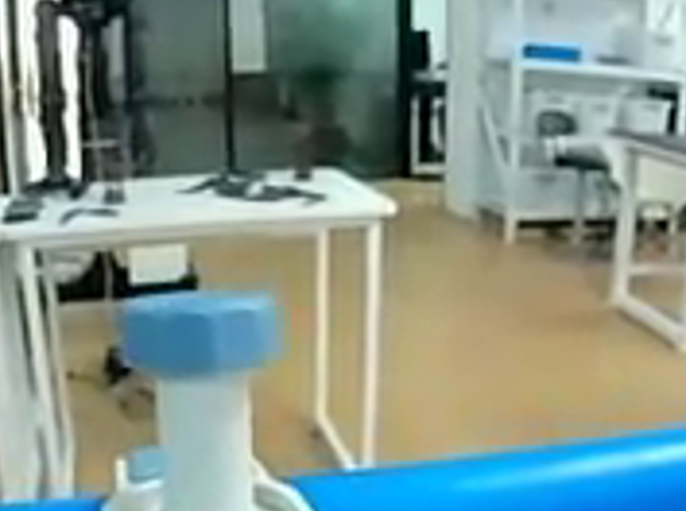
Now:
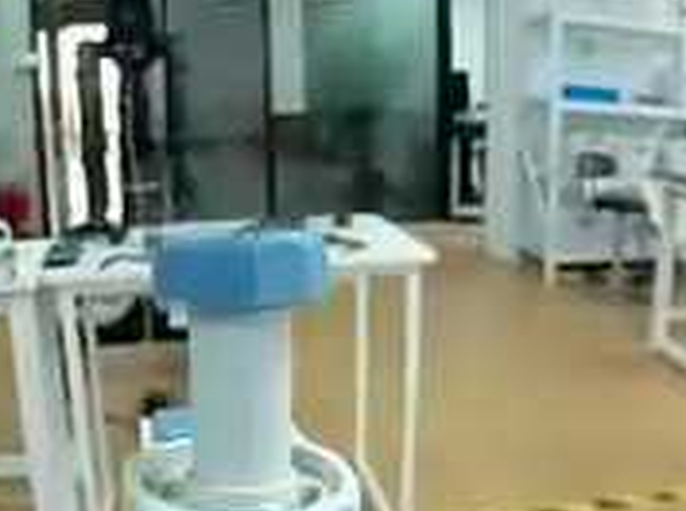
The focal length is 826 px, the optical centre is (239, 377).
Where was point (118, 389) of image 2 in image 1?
[79, 346]
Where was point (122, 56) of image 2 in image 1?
[80, 14]
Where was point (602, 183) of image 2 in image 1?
[563, 142]
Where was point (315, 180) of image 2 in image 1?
[276, 135]
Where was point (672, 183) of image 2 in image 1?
[634, 142]
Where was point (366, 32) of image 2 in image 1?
out of view
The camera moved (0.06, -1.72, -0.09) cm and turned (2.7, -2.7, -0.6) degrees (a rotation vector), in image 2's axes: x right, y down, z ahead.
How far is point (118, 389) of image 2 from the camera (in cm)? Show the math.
Match in image 1: (79, 346)
Lens distortion: small
Corrected for the turn = (79, 346) rotated by (-2.7, 2.7, 0.6) degrees = (119, 384)
Shift in y = 384 - 389 = -5 px, too small to triangulate
Depth by eye ≈ 301.2 cm
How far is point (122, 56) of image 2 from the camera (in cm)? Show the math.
Match in image 1: (80, 14)
Lens distortion: too large to triangulate
Depth by eye ≈ 277.7 cm
